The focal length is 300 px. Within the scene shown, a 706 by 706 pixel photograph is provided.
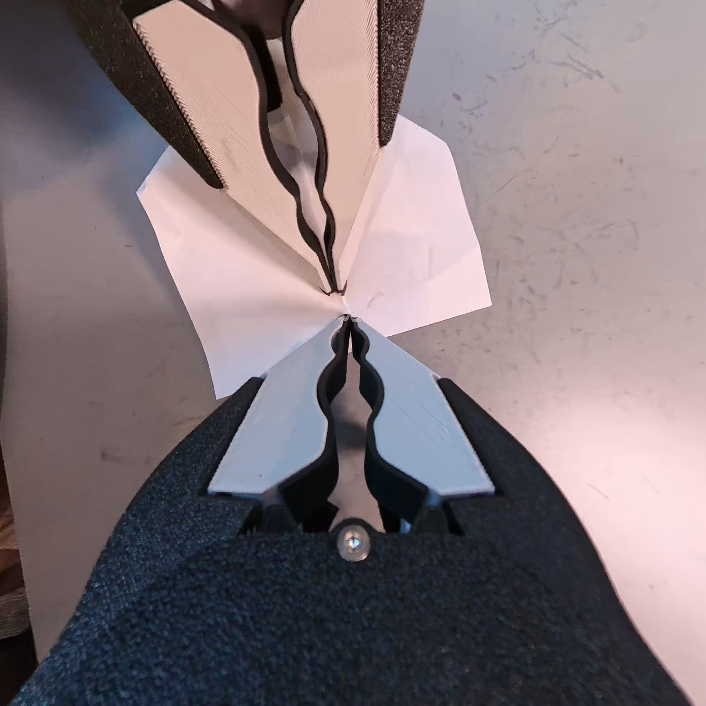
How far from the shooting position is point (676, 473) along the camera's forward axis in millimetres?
157

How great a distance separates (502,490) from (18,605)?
14.78 inches

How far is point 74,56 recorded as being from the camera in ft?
0.505

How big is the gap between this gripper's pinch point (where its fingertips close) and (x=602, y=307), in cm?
13.4

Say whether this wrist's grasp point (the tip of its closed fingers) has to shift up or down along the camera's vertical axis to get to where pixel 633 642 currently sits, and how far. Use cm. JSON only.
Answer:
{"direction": "down", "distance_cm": 5.7}

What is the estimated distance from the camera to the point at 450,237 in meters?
0.158

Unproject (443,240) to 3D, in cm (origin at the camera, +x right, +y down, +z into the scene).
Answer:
(4.8, -6.0, 15.8)

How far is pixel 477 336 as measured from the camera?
0.157 m

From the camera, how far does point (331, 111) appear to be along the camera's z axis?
94 millimetres

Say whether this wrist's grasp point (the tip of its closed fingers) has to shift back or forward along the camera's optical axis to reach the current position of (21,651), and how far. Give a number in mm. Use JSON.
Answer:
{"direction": "forward", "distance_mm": 58}

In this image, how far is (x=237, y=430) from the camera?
0.078 meters

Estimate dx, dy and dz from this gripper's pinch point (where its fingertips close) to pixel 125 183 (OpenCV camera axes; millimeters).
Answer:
(-118, -73, 1)

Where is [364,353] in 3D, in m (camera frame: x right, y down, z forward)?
(0.004, 0.000, 0.111)

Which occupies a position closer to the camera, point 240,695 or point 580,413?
point 240,695

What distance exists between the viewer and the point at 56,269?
0.151 metres

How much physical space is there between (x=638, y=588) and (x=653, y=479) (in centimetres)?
5.7

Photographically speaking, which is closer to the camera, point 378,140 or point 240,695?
point 240,695

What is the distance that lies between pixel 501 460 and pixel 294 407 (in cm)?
5.5

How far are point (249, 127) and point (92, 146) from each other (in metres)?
0.124

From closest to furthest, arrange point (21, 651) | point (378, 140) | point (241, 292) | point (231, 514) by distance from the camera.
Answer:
point (231, 514)
point (378, 140)
point (241, 292)
point (21, 651)

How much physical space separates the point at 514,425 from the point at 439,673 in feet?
0.454

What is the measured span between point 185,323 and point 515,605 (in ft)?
0.537

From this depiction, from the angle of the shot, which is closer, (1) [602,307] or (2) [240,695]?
(2) [240,695]

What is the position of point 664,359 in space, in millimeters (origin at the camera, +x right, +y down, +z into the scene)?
(166, 3, 158)

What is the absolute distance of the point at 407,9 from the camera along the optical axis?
0.081 metres

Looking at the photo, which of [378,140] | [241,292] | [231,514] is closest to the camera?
[231,514]

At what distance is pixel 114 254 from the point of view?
6.00 inches
